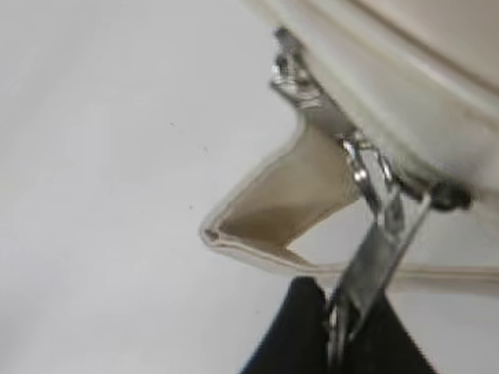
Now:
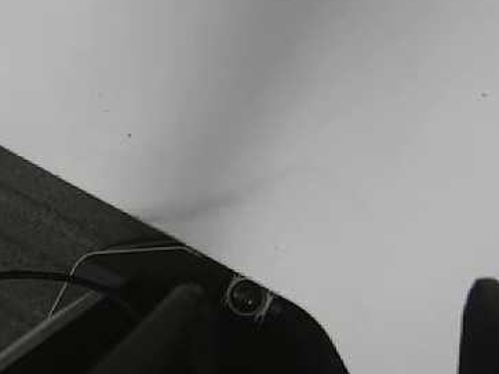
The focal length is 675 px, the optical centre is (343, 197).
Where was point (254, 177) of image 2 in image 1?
out of view
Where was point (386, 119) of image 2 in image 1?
out of view
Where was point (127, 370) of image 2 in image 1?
on the gripper
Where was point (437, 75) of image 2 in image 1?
out of view
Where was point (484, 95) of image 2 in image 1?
out of view
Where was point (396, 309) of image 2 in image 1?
out of view
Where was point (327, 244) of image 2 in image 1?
out of view
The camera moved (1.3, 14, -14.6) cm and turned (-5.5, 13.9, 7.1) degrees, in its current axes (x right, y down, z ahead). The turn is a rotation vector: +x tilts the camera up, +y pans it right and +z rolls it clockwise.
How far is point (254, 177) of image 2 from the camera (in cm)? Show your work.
Same point in image 1: out of view, so can't triangulate
Estimated depth ≈ 34.8 cm
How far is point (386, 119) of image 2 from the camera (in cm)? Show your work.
Same point in image 1: out of view, so can't triangulate
Estimated depth ≈ 33.5 cm
